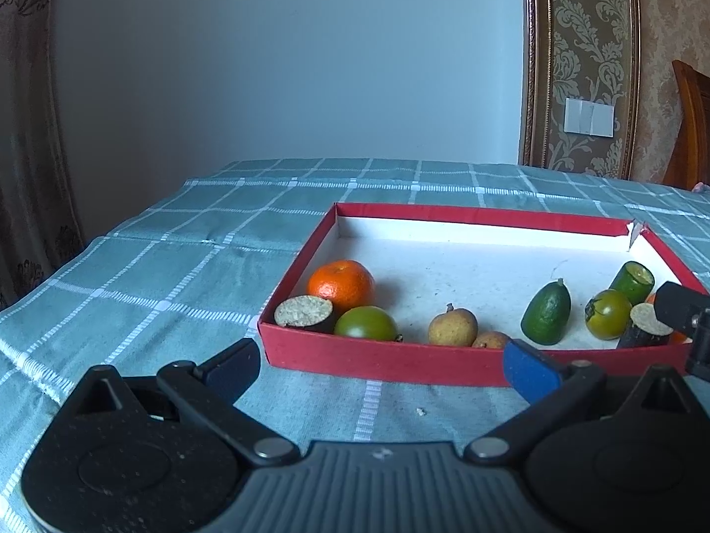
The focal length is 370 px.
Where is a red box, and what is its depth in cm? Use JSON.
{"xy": [430, 243], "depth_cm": 34.2}
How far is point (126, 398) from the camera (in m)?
0.067
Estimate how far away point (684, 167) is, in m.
0.863
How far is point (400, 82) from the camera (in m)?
0.798
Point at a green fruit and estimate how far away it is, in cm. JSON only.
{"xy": [545, 319], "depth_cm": 21.2}
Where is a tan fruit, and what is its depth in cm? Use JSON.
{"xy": [455, 327], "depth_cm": 19.8}
